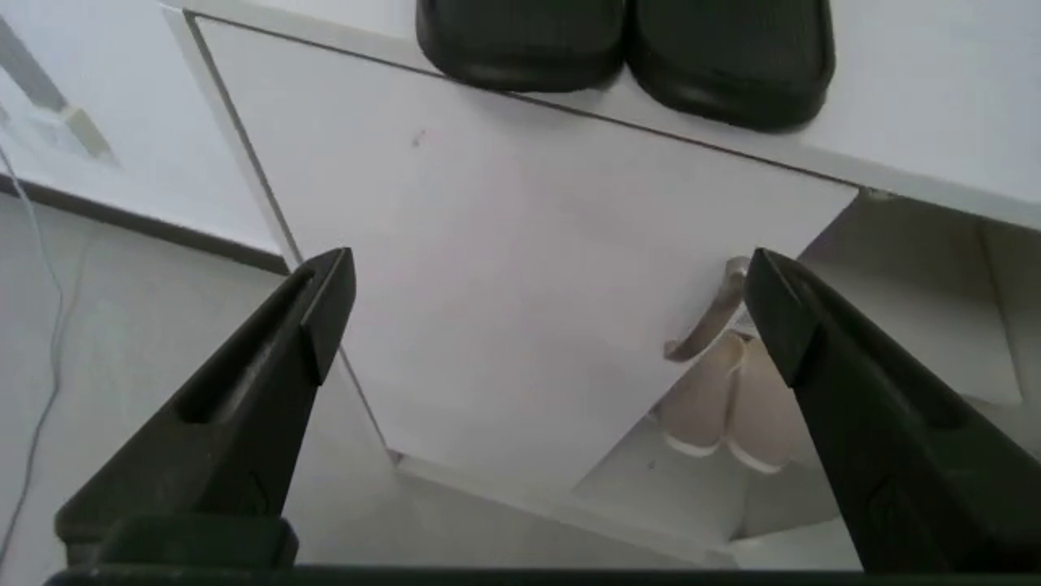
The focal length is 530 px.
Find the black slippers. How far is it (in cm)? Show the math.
Position in the image: (618, 33)
Edges: (438, 65), (833, 65)
Apparent size = 833 − 438 = 395 px
Actual size ≈ 13.8 cm
Distance from the camera = focal length × actual size / apparent size = 530 × 13.8 / 395 = 18.5 cm
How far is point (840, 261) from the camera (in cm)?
46.4
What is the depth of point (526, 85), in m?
0.180
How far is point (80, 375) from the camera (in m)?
0.928
